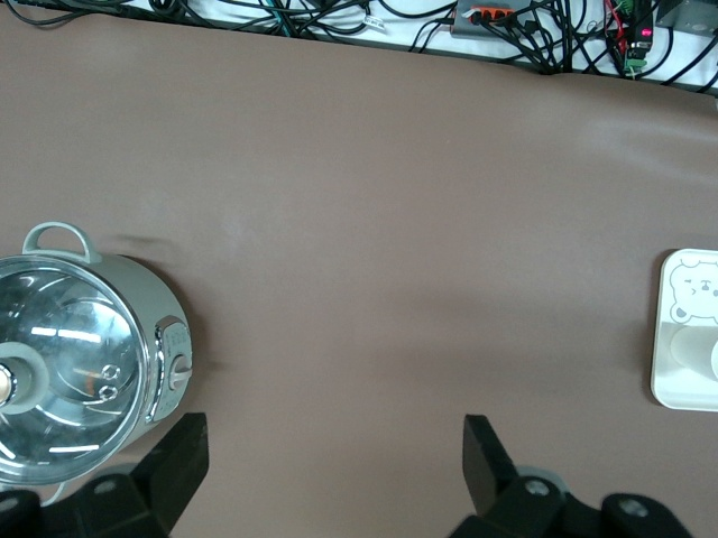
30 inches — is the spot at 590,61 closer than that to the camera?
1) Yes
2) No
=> 1)
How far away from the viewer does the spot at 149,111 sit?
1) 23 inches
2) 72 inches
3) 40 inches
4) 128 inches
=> 1)
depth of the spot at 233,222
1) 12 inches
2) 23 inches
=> 2)
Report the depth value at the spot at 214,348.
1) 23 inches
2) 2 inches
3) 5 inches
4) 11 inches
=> 1)
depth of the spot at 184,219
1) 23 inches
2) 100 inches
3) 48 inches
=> 1)
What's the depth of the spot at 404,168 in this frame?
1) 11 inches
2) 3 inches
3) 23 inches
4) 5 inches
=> 3)
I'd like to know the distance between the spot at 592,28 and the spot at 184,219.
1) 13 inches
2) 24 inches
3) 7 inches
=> 2)
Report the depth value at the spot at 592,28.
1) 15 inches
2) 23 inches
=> 2)
